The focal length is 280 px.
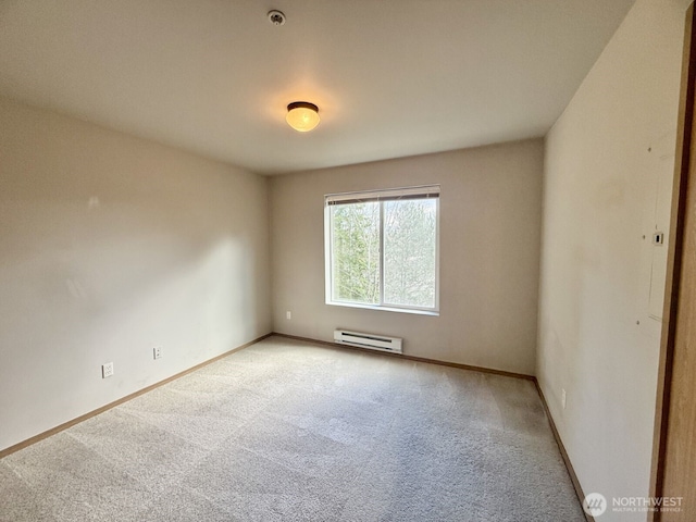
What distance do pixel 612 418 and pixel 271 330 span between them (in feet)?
12.9

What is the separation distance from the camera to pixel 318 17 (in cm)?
121

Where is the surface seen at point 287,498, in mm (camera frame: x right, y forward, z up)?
(-334, 1546, -1313)

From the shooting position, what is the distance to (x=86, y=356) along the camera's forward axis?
228 centimetres

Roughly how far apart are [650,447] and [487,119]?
2.18 meters

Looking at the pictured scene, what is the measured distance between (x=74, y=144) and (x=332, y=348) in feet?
10.7

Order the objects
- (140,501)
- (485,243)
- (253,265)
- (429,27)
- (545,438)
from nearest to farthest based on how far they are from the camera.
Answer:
(429,27) → (140,501) → (545,438) → (485,243) → (253,265)

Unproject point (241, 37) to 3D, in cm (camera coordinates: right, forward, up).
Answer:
(-50, 132, 106)

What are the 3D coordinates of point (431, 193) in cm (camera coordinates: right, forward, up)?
(95, 319, 78)

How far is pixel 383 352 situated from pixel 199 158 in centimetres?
318

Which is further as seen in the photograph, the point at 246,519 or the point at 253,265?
the point at 253,265

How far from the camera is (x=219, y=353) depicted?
3486mm

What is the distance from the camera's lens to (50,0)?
1.11m

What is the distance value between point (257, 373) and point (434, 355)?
79.4 inches

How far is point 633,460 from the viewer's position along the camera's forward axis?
104cm

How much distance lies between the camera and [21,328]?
1.95 metres

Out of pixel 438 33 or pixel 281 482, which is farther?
pixel 281 482

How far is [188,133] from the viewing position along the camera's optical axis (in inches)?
99.3

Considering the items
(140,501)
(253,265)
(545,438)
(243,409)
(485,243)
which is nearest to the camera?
(140,501)

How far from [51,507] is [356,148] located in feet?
11.0

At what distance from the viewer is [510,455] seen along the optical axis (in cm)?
185

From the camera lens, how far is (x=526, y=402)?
7.99ft
